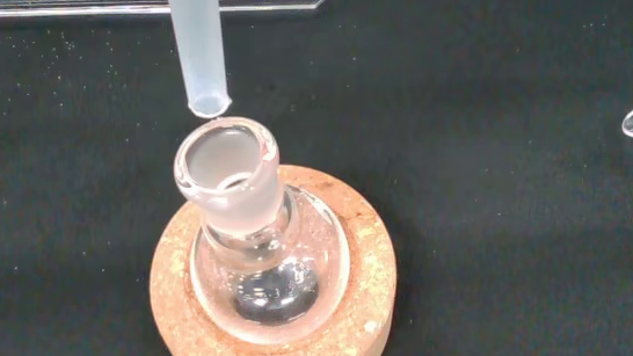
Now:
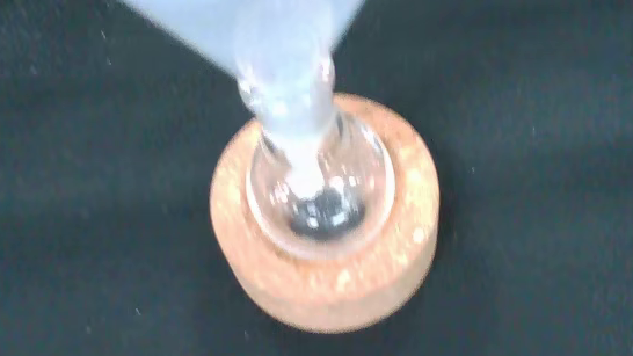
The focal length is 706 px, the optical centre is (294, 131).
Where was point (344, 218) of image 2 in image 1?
[292, 301]
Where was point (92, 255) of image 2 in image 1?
[19, 318]
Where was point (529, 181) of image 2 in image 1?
[491, 269]
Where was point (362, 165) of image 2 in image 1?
[315, 244]
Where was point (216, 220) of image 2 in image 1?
[154, 294]
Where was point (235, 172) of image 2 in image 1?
[181, 240]
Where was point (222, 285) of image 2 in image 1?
out of view
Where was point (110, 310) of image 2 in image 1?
out of view
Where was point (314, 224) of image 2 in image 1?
[259, 306]
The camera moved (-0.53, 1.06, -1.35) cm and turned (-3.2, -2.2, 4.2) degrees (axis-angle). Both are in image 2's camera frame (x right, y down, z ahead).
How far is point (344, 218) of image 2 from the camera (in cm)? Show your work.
In image 1: (292, 301)
Lens distortion: small
With the camera's turn undone = (292, 301) rotated by (3.2, 2.2, -4.2) degrees = (330, 259)
Disparity in y = 259 - 218 = 41 px
Pixels from centre = 259 - 131 = 128 px
Depth = (focal length * move down - pixels from centre * move ahead) / disparity = (706 * 1.06 - 128 * (-1.35)) / 41 = (748.36 - (-172.8)) / 41 = 921.16 / 41 = 22.5 cm
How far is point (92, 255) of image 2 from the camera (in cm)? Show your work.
In image 1: (19, 318)
Lens distortion: small
With the camera's turn undone = (19, 318) rotated by (3.2, 2.2, -4.2) degrees = (66, 292)
Disparity in y = 292 - 255 = 37 px
Pixels from centre = 292 - 131 = 161 px
Depth = (focal length * move down - pixels from centre * move ahead) / disparity = (706 * 1.06 - 161 * (-1.35)) / 37 = (748.36 - (-217.35)) / 37 = 965.71 / 37 = 26.1 cm
